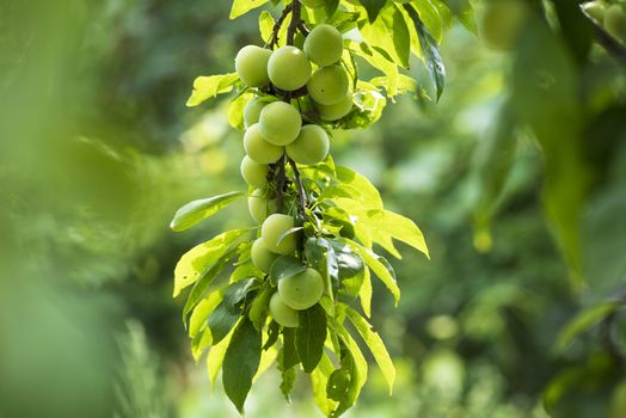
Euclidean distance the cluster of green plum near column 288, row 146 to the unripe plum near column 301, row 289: 12.1 cm.
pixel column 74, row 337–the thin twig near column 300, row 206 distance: 42.4 cm.
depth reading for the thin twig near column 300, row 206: 86.0 cm.
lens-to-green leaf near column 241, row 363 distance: 84.5 cm.
